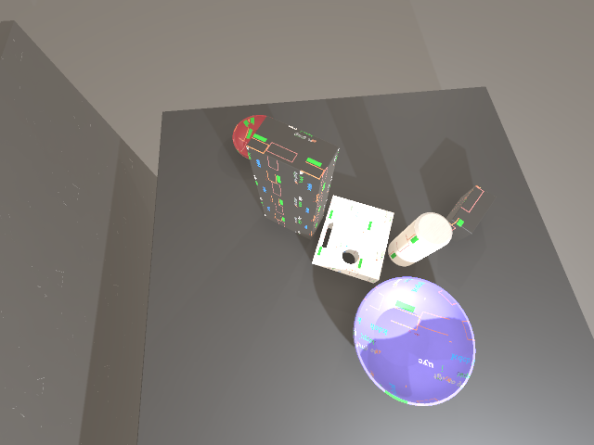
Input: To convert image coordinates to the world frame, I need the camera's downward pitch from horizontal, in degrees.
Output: Approx. 70 degrees.
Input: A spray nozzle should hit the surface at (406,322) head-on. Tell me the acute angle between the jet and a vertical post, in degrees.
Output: Approx. 0 degrees.
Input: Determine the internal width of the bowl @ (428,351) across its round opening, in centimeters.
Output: Approx. 17.0 centimetres.
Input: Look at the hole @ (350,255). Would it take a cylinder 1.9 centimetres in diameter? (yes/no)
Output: Yes.
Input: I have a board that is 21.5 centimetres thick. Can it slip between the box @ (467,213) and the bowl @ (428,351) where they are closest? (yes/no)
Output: No.
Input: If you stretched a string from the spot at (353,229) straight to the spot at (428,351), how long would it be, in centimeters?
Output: Approx. 23.2 centimetres.
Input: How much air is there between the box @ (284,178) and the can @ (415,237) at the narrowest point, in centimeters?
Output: Approx. 13.2 centimetres.
